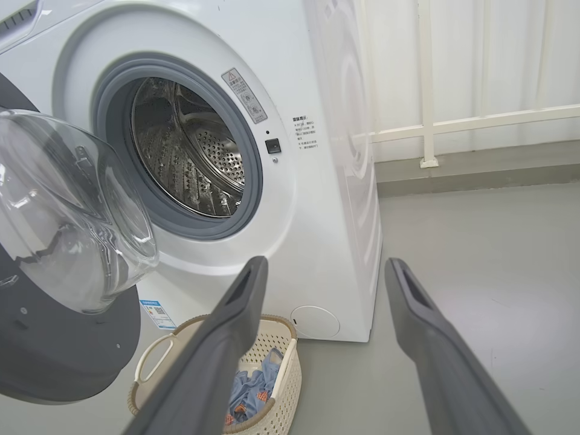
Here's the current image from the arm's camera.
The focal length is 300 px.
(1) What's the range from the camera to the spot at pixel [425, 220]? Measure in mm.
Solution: 985 mm.
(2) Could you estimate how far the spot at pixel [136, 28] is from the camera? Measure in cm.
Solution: 43.6 cm.
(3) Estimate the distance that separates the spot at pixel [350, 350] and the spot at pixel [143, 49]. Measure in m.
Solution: 0.662 m.
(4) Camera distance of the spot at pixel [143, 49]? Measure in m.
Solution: 0.453 m.
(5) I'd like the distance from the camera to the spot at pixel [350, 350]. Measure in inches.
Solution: 25.0 in.
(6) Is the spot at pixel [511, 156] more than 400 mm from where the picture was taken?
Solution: Yes.
